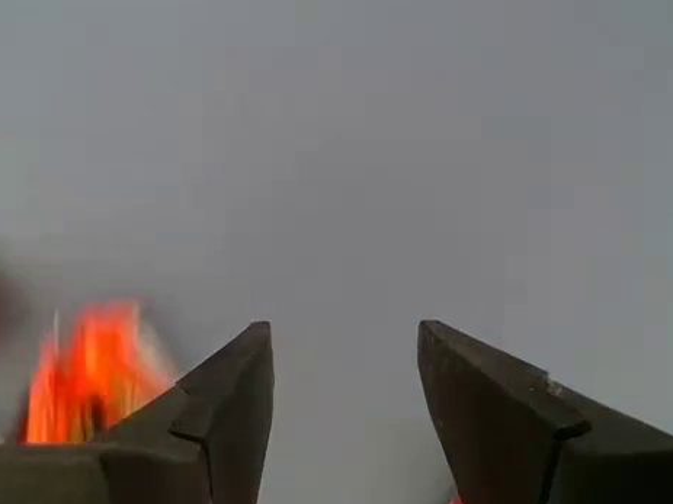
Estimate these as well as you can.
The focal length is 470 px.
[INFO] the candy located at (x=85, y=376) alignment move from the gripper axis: Left: 82 mm / down: 33 mm.
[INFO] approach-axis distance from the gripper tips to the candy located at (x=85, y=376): 38 mm.
